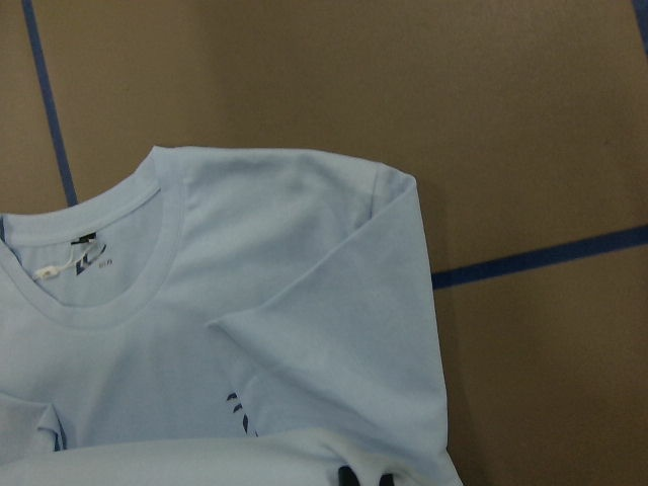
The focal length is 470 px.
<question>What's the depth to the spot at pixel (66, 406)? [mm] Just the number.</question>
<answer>368</answer>
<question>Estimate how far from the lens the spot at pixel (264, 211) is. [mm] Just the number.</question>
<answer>311</answer>
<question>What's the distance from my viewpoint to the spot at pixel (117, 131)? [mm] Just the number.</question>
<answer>349</answer>
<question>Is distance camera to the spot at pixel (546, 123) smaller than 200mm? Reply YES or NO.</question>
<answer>NO</answer>
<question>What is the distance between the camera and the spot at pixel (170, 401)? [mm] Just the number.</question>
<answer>339</answer>
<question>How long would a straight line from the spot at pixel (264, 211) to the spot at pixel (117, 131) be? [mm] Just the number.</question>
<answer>135</answer>
